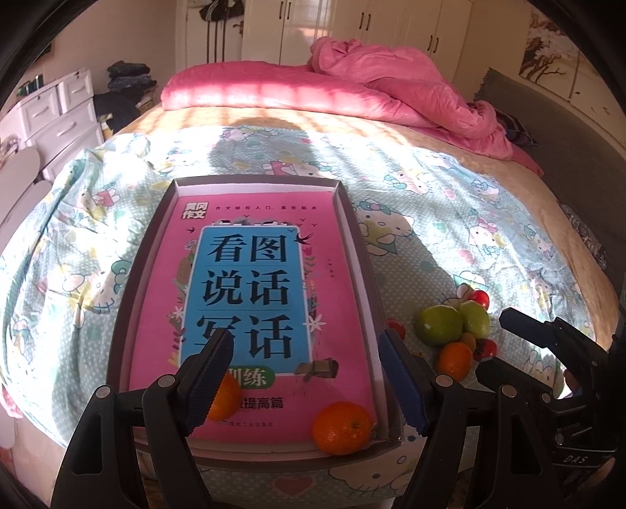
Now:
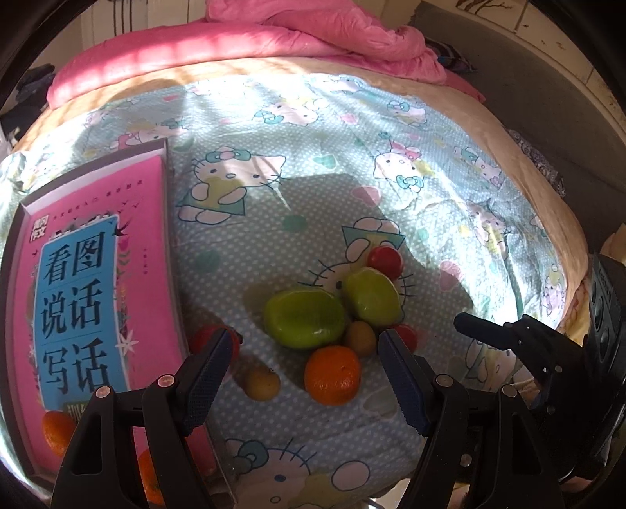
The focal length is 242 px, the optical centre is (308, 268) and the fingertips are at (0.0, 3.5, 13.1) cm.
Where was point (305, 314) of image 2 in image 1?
[443, 320]
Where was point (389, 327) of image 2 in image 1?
[483, 339]
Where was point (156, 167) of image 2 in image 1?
[329, 200]
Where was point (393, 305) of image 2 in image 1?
[486, 324]
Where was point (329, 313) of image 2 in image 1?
[455, 322]
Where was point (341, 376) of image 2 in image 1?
[463, 361]
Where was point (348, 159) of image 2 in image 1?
[453, 228]
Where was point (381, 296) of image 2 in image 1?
[481, 318]
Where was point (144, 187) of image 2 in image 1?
[320, 213]
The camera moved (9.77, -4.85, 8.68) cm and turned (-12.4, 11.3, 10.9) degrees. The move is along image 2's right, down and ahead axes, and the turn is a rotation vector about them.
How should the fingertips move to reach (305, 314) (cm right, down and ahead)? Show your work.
Same point in image 1: (443, 320)
Lens distortion: too large to triangulate
Depth ≈ 14.8 cm
Right of the camera = (x − centre x) × depth / focal length = (305 − 308) × 14.8 / 242 = -0.2 cm
Down from the camera = (y − centre y) × depth / focal length = (314 − 268) × 14.8 / 242 = 2.8 cm
Offset = (right, down, depth) − fingertips = (-0.2, 2.8, 14.8) − (0.0, 3.5, 13.1) = (-0.2, -0.7, 1.7) cm
Would closing now pinch that exact spot? no
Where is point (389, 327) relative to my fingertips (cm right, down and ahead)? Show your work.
Same point in image 1: (483, 339)
Lens distortion: too large to triangulate
Depth ≈ 16.8 cm
Right of the camera ≈ 6.0 cm
Down from the camera ≈ 4.3 cm
Offset = (right, down, depth) − fingertips = (6.0, 4.3, 16.8) − (0.0, 3.5, 13.1) = (6.0, 0.8, 3.7) cm
Would closing now pinch that exact spot? no
